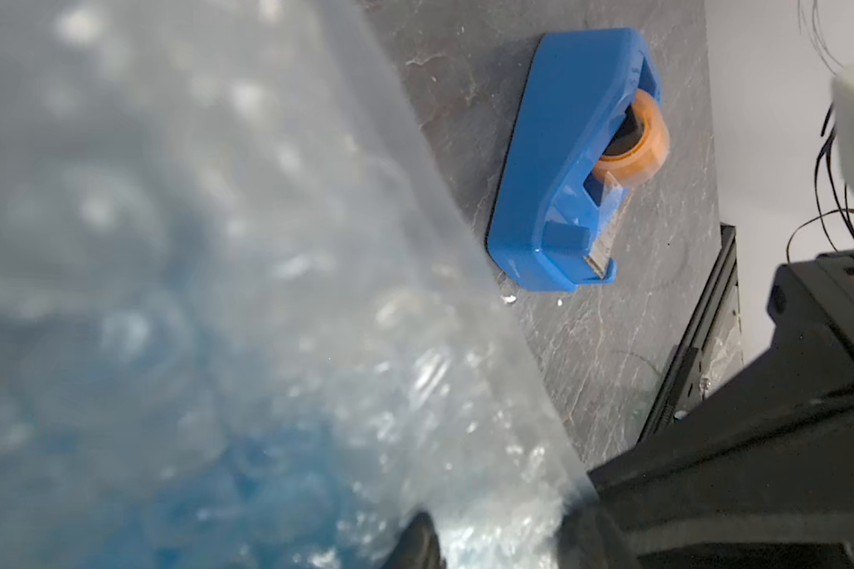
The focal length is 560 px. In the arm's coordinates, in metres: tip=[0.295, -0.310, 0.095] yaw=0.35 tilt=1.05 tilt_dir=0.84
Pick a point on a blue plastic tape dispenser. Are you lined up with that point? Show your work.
Blue plastic tape dispenser: at (567, 155)
Going straight down, the gripper lands at: (214, 410)
Gap right in the image: about 0.143 m
Gap up in the image: about 0.065 m
Image right, in the arm's axes = (cos(yaw), sin(yaw)) = (cos(0.35), sin(0.35)) = (0.939, 0.343)
Image up, in the arm's axes = (-sin(yaw), cos(yaw)) = (-0.343, 0.939)
Move = gap right * image right + gap up * image up = 0.143 * (0.939, 0.343) + 0.065 * (-0.343, 0.939) = (0.112, 0.110) m
Goal = tip + move = (0.295, -0.310) + (0.112, 0.110) = (0.407, -0.200) m
Distance to move = sqrt(0.112^2 + 0.110^2) = 0.157 m
Lined up (within 0.02 m)? 0.157 >= 0.02, so no
